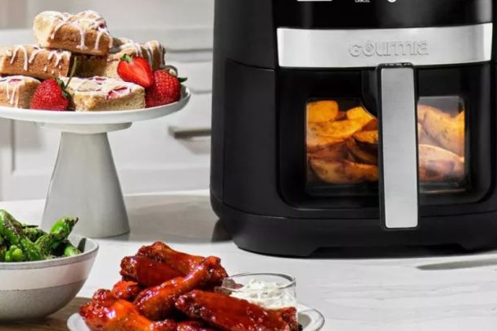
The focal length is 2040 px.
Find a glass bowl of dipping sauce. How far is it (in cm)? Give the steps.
Position in the image: (263, 289)
Edges: (223, 282), (296, 296)
Span in the image = sqrt((296 - 223)**2 + (296 - 282)**2) = 74 px
Actual span ~ 5.5 cm
Depth = focal length * actual span / span in the image = 2040 * 5.5 / 74 = 151.6 cm
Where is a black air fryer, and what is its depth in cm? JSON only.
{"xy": [365, 56], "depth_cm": 169.5}
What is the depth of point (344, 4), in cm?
169.4
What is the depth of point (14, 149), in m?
2.57
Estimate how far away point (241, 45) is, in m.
1.73
